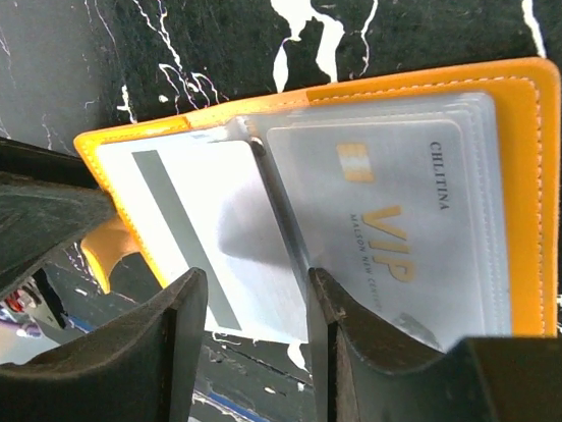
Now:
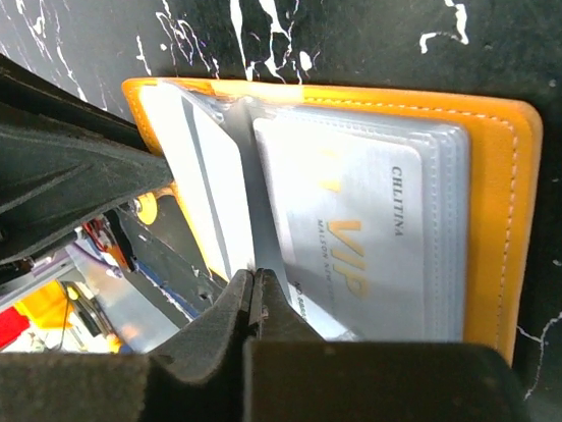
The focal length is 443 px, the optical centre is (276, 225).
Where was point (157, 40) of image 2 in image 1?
[155, 91]
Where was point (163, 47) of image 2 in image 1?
[163, 99]
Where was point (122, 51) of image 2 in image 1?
[94, 101]
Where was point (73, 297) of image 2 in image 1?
out of view
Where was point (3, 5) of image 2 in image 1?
out of view
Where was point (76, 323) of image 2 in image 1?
out of view
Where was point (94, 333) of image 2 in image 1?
out of view
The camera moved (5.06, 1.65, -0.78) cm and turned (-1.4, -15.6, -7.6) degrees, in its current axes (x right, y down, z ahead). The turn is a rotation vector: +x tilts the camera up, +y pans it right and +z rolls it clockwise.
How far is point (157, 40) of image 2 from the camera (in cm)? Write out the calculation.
Match in image 1: (155, 91)
Lens distortion: small
Corrected for the turn = (155, 91) rotated by (1.4, 15.6, 7.6) degrees = (297, 77)
Shift in x = 297 - 157 = 140 px
Pixels from centre = 297 - 276 = 21 px
Depth = (focal length × move right - pixels from centre × move ahead) / shift = (443 × 5.06 - 21 × (-0.78)) / 140 = (2241.58 - (-16.38)) / 140 = 2257.96 / 140 = 16.1 cm
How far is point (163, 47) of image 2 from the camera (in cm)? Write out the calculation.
Match in image 1: (163, 99)
Lens distortion: small
Corrected for the turn = (163, 99) rotated by (1.4, 15.6, 7.6) degrees = (303, 85)
Shift in x = 303 - 163 = 140 px
Pixels from centre = 303 - 276 = 27 px
Depth = (focal length × move right - pixels from centre × move ahead) / shift = (443 × 5.06 - 27 × (-0.78)) / 140 = (2241.58 - (-21.06)) / 140 = 2262.64 / 140 = 16.2 cm
